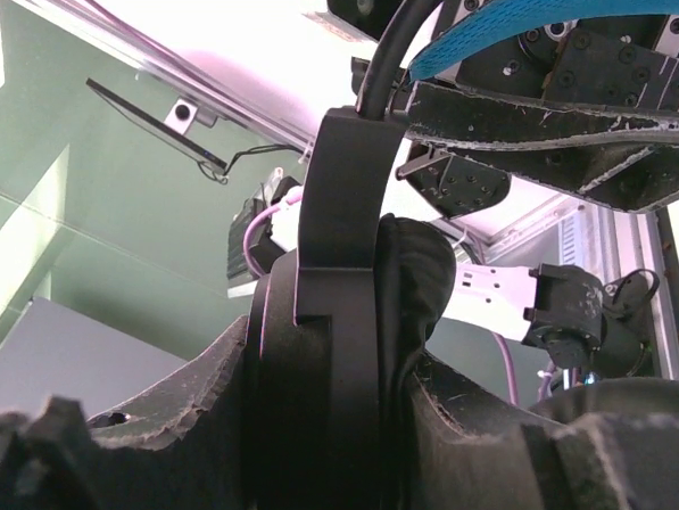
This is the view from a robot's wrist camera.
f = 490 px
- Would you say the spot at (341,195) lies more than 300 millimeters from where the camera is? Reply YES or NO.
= NO
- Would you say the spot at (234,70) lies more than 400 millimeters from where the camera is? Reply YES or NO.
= YES
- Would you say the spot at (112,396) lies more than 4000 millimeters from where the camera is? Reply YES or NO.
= NO
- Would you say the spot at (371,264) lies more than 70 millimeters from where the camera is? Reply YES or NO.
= YES
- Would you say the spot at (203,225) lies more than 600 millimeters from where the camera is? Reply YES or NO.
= YES
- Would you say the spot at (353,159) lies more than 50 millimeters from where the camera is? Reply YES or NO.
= YES
